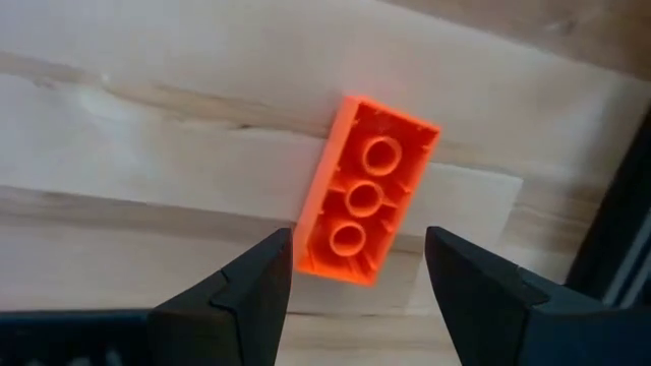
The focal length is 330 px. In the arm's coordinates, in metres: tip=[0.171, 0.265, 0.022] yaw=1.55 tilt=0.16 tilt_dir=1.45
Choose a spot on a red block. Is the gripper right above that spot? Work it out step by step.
Red block: pixel (367, 191)
Going straight down, the gripper lands at: (354, 218)
Offset right in the picture: about 0.006 m
Offset up in the picture: about 0.009 m
Picture right, in the arm's axes = (cos(yaw), sin(yaw)) = (cos(1.55), sin(1.55)) = (0.021, 1.000)
Picture up, in the arm's axes = (-sin(yaw), cos(yaw)) = (-1.000, 0.021)
Move = offset right * picture right + offset up * picture up = 0.006 * (0.021, 1.000) + 0.009 * (-1.000, 0.021) = (-0.009, 0.006) m
Goal = tip + move = (0.171, 0.265) + (-0.009, 0.006) = (0.162, 0.271) m
Distance to move = sqrt((-0.009)^2 + 0.006^2) = 0.011 m
Lined up (within 0.02 m)? 0.011 < 0.02, so yes
